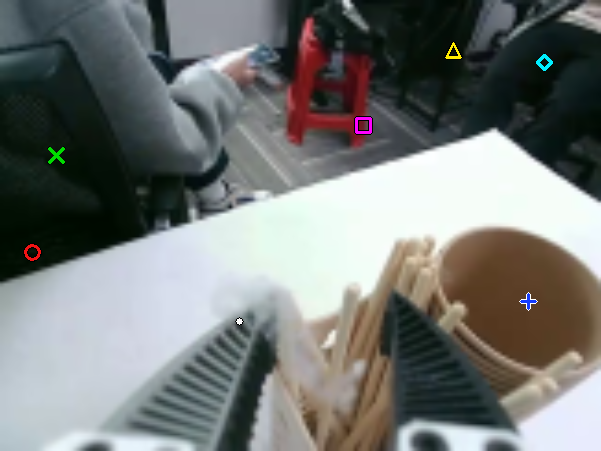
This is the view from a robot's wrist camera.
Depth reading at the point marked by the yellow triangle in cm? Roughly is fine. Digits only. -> 196
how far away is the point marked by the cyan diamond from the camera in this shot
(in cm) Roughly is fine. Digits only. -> 133
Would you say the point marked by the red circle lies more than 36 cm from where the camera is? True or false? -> True.
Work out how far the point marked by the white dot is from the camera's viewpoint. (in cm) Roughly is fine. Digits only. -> 12
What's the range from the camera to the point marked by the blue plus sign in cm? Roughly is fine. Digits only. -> 21
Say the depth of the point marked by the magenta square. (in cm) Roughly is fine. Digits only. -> 189
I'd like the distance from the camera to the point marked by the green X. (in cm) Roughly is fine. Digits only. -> 39
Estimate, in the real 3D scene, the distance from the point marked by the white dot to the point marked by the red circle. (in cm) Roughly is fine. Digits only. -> 49
